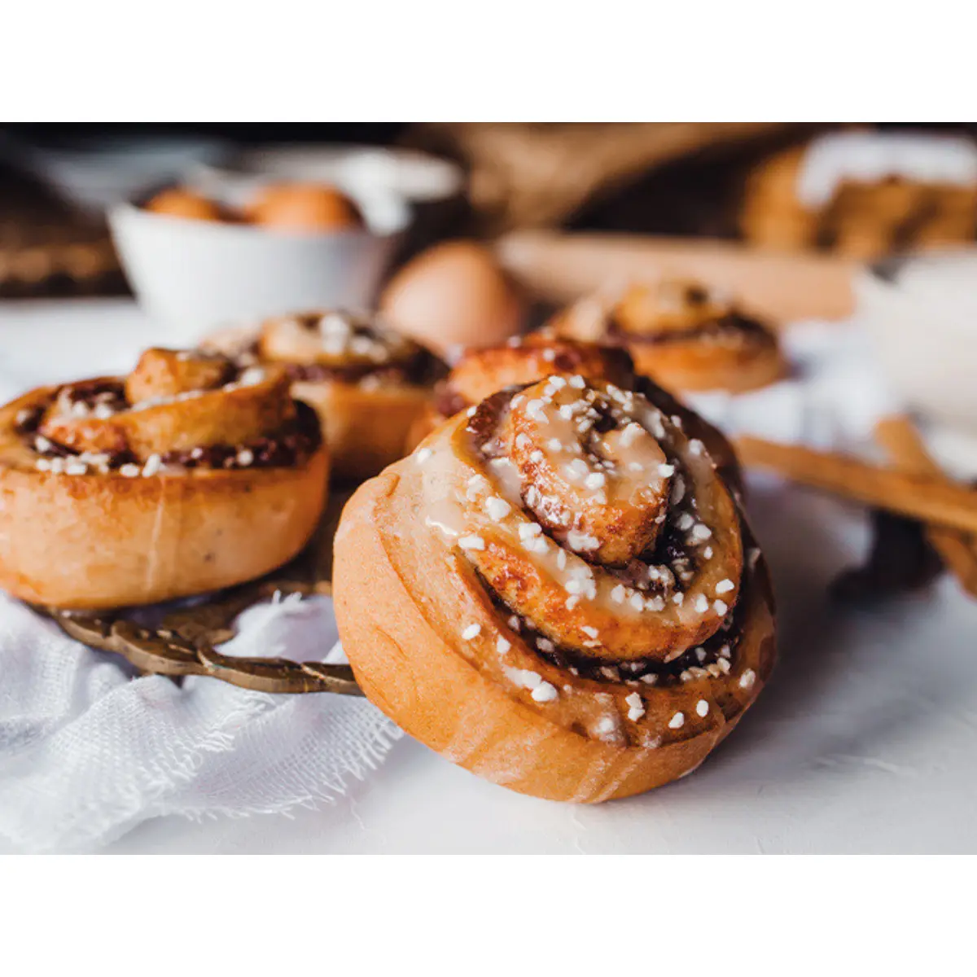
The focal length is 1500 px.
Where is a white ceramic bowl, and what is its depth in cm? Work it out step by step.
Pixel: (249, 267)
Edges: (126, 275), (390, 255)
Size in the image = √((390 − 126)² + (275 − 255)²) = 265 px
True size ≈ 10.2 cm
Distance from the camera = focal length × true size / size in the image = 1500 × 10.2 / 265 = 57.7 cm
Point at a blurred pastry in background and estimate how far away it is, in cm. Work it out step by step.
Pixel: (346, 381)
Edges: (226, 330), (412, 424)
Size in the image = √((412 − 226)² + (424 − 330)²) = 208 px
True size ≈ 6.1 cm
Distance from the camera = focal length × true size / size in the image = 1500 × 6.1 / 208 = 44.0 cm
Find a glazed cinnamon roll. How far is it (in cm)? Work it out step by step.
Pixel: (556, 593)
Edges: (348, 507), (767, 675)
Size in the image = √((767 − 348)² + (675 − 507)²) = 451 px
True size ≈ 10.0 cm
Distance from the camera = focal length × true size / size in the image = 1500 × 10.0 / 451 = 33.3 cm
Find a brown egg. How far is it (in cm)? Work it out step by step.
Pixel: (453, 298)
Edges: (383, 292), (523, 306)
Size in the image = √((523 − 383)² + (306 − 292)²) = 141 px
True size ≈ 5.5 cm
Distance from the camera = focal length × true size / size in the image = 1500 × 5.5 / 141 = 58.5 cm
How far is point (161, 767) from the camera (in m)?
0.335
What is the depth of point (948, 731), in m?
0.375
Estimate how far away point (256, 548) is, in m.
0.377
